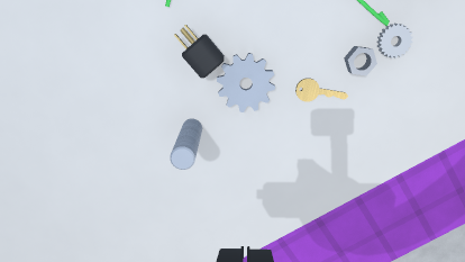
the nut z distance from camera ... 36.5 cm.
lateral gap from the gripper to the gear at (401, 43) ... Right 14.9 cm.
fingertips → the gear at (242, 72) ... 28.2 cm.
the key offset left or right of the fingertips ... Right 6.9 cm.
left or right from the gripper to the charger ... Left.
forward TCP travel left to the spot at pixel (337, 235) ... 29.6 cm.
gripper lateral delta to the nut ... Right 11.7 cm.
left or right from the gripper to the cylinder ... Left.
